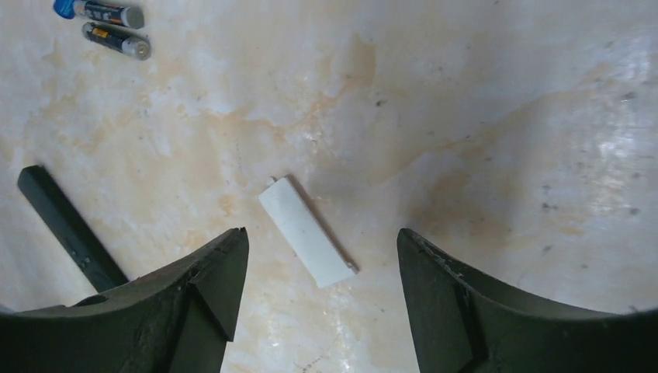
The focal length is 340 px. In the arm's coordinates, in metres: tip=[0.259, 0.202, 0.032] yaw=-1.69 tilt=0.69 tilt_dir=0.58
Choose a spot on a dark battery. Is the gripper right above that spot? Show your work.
Dark battery: pixel (119, 40)
Where the gripper would land: (339, 218)
Gap right in the image ≈ -0.123 m
Gap up in the image ≈ 0.081 m
Image right, in the arm's axes = (cos(yaw), sin(yaw)) = (cos(-1.69), sin(-1.69)) = (-0.119, -0.993)
Image up, in the arm's axes = (-sin(yaw), cos(yaw)) = (0.993, -0.119)
Move = gap right × image right + gap up × image up = -0.123 × (-0.119, -0.993) + 0.081 × (0.993, -0.119) = (0.095, 0.113) m
New position = tip + move = (0.259, 0.202) + (0.095, 0.113) = (0.354, 0.315) m
Distance to move = √(0.095² + 0.113²) = 0.148 m
Lined up (within 0.02 m)? 0.148 ≥ 0.02, so no
